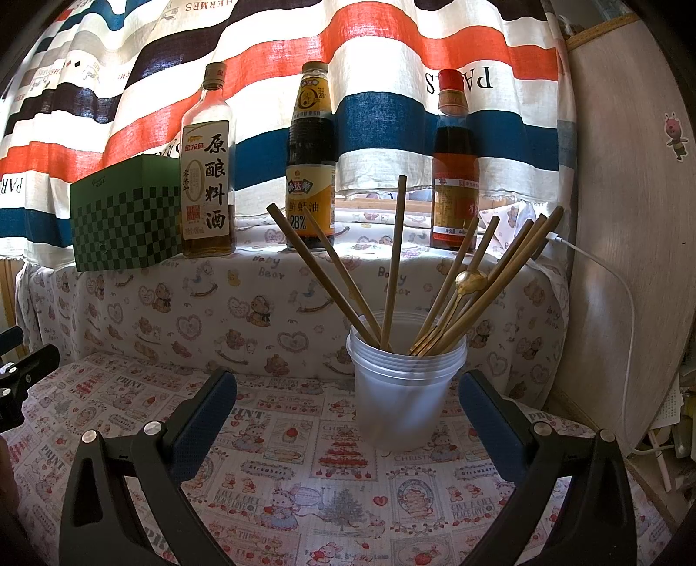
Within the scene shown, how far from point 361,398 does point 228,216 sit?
0.788 ft

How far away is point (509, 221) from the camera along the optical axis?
0.325 m

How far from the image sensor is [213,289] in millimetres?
276

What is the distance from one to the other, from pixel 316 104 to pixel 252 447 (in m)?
0.361

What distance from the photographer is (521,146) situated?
0.245 m

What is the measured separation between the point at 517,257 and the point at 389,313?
0.114 m

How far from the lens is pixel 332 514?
141mm

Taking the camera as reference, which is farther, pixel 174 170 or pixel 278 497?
pixel 174 170

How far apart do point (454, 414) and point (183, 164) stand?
41.0 centimetres

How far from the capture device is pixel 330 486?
0.167 m

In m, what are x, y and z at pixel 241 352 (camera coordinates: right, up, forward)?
(-0.127, -0.069, 0.297)

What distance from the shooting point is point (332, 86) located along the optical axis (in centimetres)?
24.7

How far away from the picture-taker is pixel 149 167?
0.708 ft

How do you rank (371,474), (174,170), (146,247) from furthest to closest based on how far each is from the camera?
(174,170)
(146,247)
(371,474)

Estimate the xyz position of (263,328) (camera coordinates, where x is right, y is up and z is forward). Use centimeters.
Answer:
(-9.5, -4.0, 29.0)

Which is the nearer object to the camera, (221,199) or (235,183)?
(221,199)

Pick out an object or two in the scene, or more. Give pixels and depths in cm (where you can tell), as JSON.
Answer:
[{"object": "gold spoon", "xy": [471, 282], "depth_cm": 18.2}, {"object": "red-capped bottle", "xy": [455, 174], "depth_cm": 28.3}, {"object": "translucent plastic cup", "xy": [403, 396], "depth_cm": 18.0}, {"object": "white cable", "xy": [632, 319]}]

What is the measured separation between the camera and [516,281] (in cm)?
27.0
